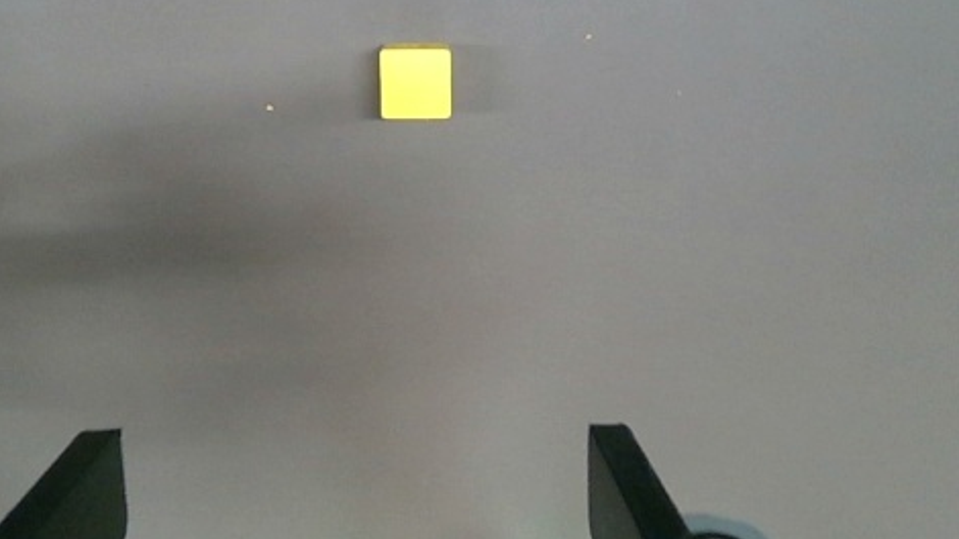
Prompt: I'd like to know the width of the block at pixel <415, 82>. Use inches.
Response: Just about 2.1 in.

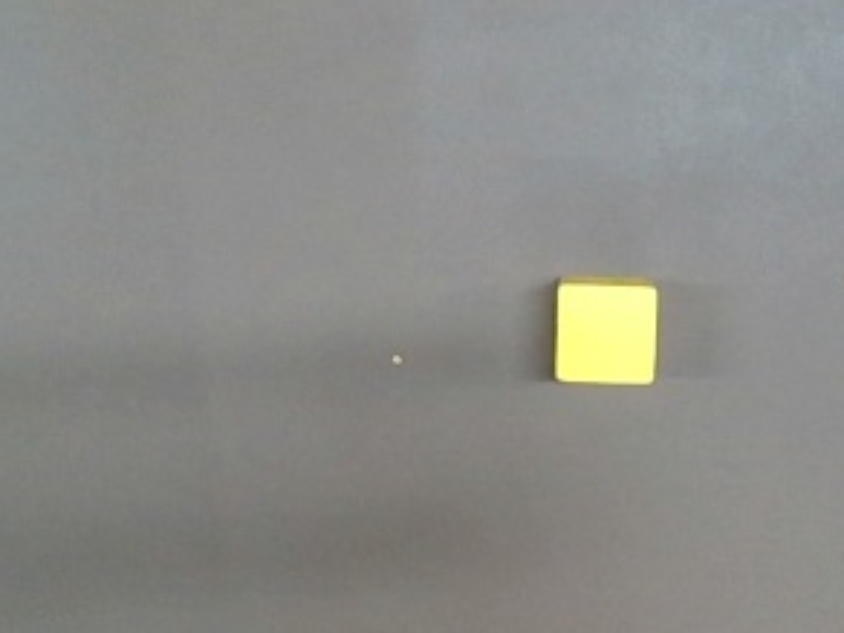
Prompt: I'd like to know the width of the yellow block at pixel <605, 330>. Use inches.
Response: Just about 2.1 in.

